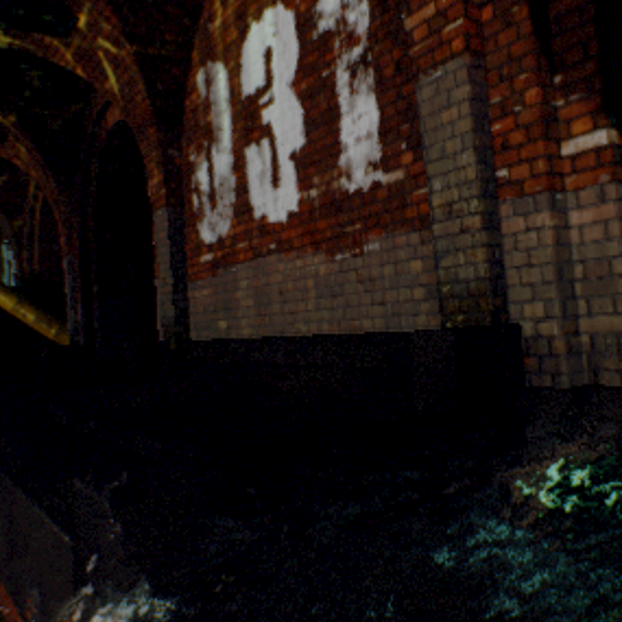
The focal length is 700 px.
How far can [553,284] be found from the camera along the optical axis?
350cm

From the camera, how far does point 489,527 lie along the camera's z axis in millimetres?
2673

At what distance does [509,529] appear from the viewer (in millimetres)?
2652

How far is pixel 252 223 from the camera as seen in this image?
6696 millimetres

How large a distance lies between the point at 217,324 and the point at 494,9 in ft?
15.4

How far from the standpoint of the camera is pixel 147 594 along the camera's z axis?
2.19m

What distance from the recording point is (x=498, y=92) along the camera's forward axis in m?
3.72

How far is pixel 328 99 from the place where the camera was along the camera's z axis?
541 centimetres

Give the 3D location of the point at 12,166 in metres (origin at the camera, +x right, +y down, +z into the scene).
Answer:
(-6.39, -3.19, 15.40)

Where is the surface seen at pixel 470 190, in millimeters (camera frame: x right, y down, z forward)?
(912, -693, 3846)

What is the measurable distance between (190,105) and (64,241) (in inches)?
224

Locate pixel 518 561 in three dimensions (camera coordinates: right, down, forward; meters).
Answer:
(0.71, 0.84, 2.40)

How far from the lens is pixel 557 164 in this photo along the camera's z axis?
3.54m

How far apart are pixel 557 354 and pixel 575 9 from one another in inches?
70.6

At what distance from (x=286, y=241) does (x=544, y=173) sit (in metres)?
2.98

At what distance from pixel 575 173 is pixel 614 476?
1514mm

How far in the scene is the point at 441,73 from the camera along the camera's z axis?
3953 millimetres

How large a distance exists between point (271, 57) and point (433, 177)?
9.09 ft
